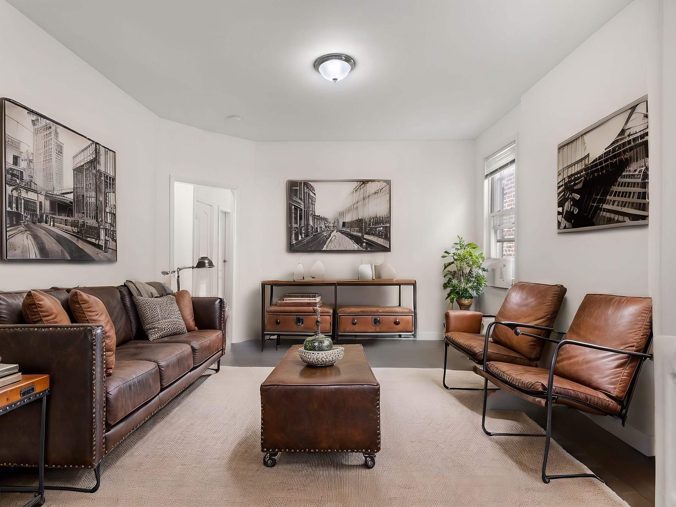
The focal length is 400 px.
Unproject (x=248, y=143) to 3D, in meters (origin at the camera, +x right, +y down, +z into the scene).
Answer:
(-1.18, -1.45, 5.22)

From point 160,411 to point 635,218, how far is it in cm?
327

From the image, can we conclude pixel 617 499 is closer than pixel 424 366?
Yes

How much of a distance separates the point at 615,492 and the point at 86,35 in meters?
4.06

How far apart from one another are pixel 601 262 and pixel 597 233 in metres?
0.20

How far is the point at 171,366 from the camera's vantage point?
256cm

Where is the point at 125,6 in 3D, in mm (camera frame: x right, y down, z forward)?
(-1302, -1511, 2403)

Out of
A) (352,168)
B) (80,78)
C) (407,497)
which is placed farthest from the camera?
(352,168)

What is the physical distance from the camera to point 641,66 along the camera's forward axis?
7.59 feet

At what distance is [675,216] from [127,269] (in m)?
3.89

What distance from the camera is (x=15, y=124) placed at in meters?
2.35

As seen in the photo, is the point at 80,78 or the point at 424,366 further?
the point at 424,366

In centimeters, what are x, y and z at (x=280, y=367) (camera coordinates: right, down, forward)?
(-34, 67, 234)

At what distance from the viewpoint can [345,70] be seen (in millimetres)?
3139

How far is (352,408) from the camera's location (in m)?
1.99

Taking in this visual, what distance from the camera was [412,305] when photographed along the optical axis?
5.26 m

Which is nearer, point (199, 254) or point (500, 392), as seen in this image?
point (500, 392)

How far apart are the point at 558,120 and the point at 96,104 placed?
3.71 m

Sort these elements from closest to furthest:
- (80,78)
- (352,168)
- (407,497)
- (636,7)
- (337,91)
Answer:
(407,497)
(636,7)
(80,78)
(337,91)
(352,168)

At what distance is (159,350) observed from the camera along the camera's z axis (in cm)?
264

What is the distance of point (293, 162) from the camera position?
5314 mm

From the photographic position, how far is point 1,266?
230 cm

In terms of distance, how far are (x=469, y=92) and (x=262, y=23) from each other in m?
2.05
